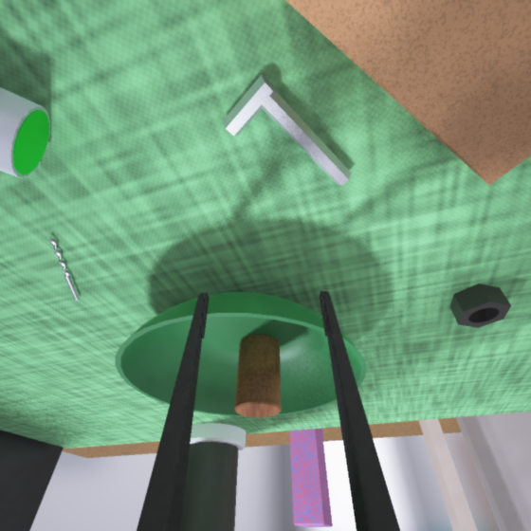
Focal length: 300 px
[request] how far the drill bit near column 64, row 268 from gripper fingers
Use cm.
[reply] 11.8 centimetres
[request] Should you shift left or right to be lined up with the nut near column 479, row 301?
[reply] right
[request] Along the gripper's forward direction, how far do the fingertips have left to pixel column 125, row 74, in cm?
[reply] 3.7 centimetres
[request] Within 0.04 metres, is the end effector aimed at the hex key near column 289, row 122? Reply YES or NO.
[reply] NO
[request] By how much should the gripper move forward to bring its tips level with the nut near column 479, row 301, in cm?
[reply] 1.7 centimetres
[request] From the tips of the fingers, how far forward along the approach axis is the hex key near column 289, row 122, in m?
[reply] 0.028 metres
